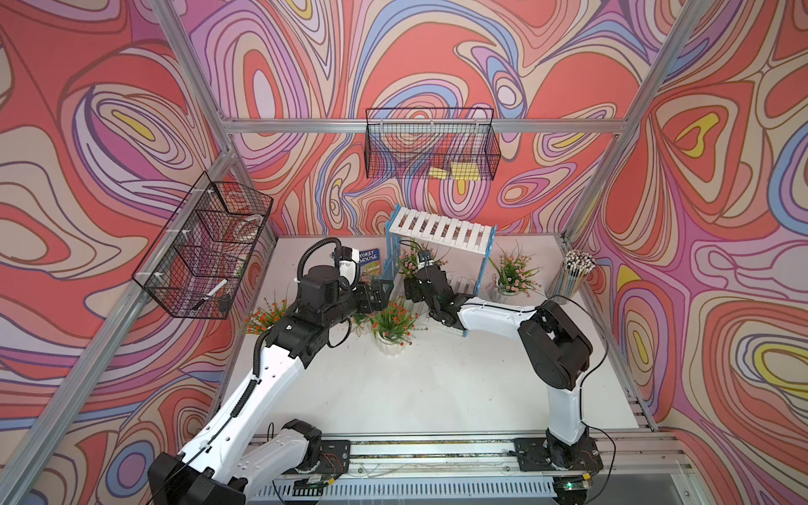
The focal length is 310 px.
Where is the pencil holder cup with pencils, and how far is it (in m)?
(574, 266), 0.903 m
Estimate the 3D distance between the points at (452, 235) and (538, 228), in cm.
59.0
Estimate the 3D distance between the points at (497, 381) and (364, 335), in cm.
41.1
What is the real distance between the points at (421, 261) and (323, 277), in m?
0.347
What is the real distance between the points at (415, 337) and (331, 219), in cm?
57.5
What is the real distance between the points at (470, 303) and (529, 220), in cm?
70.2
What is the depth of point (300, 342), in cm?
50.3
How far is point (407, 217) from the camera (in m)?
0.897
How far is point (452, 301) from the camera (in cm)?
73.4
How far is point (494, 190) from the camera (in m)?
1.125
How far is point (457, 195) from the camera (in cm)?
113.9
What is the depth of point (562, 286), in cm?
97.9
